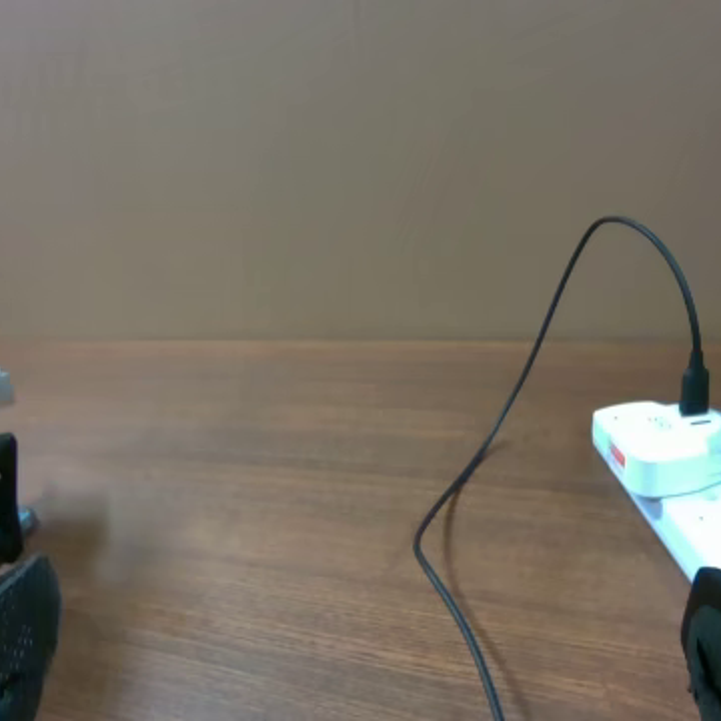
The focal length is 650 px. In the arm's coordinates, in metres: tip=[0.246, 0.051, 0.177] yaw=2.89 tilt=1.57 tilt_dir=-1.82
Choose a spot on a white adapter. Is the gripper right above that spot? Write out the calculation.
White adapter: pixel (673, 453)
Spot straight below the gripper: below the image
Offset right in the image: about 0.142 m
Offset up in the image: about 0.220 m
Image right, in the arm's axes = (cos(yaw), sin(yaw)) = (cos(2.89), sin(2.89)) = (-0.969, 0.249)
Image up, in the arm's axes = (-sin(yaw), cos(yaw)) = (-0.249, -0.969)
Move = offset right * image right + offset up * image up = 0.142 * (-0.969, 0.249) + 0.220 * (-0.249, -0.969) = (-0.192, -0.178) m
New position = tip + move = (0.246, 0.051) + (-0.192, -0.178) = (0.054, -0.127) m
Distance to move = sqrt((-0.192)^2 + (-0.178)^2) = 0.262 m
Lined up (within 0.02 m)? 0.262 >= 0.02, so no
